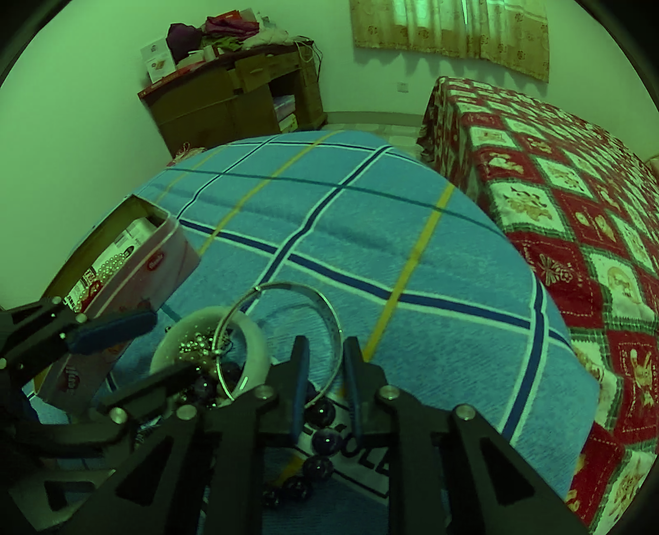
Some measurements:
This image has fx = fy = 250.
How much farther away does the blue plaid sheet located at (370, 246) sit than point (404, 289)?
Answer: 0.024 m.
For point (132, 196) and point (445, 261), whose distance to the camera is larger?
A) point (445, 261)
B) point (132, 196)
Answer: B) point (132, 196)
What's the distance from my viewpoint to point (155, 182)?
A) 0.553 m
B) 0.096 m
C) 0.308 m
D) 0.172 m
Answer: C) 0.308 m
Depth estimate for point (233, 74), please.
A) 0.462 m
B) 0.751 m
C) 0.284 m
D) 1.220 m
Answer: B) 0.751 m
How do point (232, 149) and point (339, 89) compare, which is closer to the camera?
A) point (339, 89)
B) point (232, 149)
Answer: B) point (232, 149)
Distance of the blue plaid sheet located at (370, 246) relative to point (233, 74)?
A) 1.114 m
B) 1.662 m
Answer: A) 1.114 m
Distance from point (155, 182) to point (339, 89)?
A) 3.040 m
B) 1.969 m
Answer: B) 1.969 m
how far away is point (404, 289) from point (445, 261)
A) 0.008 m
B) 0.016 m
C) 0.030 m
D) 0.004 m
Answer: C) 0.030 m
